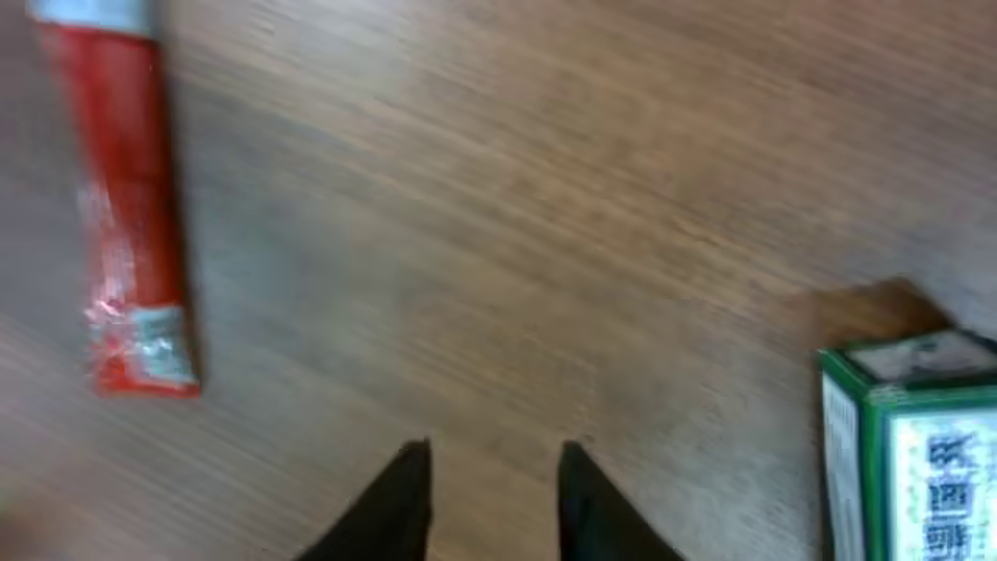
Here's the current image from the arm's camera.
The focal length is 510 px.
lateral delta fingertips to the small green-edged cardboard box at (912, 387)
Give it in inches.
Estimate: 3.3 inches right.
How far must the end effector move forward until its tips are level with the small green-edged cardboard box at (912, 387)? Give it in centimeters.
Around 1.2 centimeters forward.
